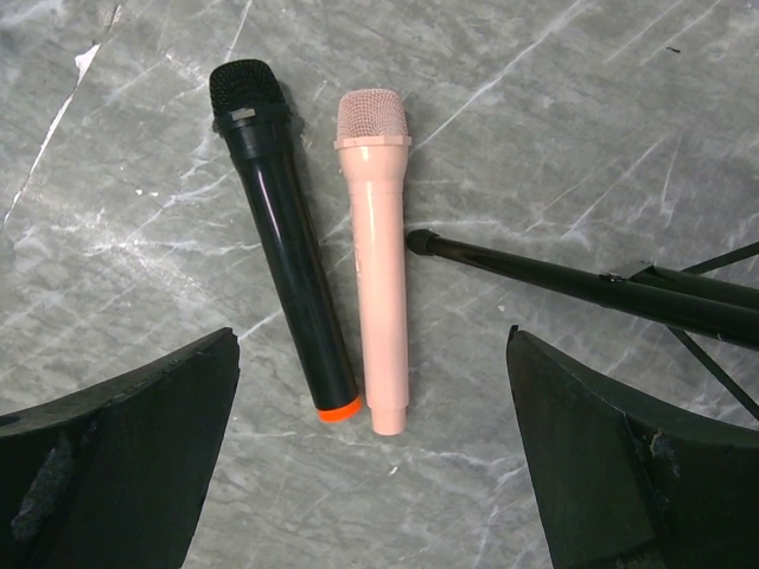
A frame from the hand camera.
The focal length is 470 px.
- If you rotated the image a half turn, which side of the peach-coloured microphone located at (372,142) would the black microphone located at (252,112) be on, right or left?
= right
- Which side of the black microphone located at (252,112), right or left from the camera's view, is nearer to the peach-coloured microphone located at (372,142) for a hand to reach in?
= right
